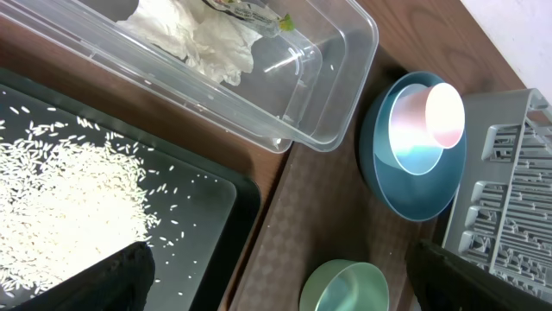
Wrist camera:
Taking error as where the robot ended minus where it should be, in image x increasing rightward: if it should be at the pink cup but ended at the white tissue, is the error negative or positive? negative
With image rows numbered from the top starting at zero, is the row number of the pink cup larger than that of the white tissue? yes
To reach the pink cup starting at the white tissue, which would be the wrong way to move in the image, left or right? left
